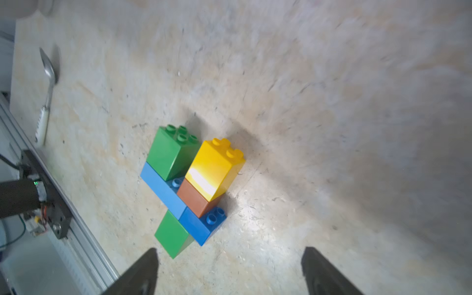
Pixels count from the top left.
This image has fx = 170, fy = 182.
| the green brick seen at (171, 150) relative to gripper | 51 millimetres left, 33 millimetres up, 57 millimetres forward |
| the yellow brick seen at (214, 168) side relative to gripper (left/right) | left |
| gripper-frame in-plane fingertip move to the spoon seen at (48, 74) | 318 millimetres left, 79 millimetres up |
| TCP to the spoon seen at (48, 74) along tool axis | 246 millimetres |
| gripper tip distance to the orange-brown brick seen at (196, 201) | 45 millimetres |
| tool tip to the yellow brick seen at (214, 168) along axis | 38 millimetres |
